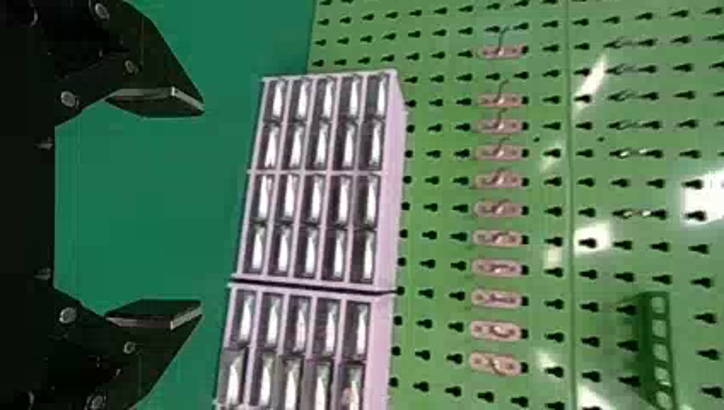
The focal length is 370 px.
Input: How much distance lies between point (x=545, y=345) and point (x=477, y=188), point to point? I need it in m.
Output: roughly 0.27 meters
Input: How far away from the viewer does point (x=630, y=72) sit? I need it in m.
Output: roughly 0.61 meters
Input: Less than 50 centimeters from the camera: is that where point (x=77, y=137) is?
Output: yep
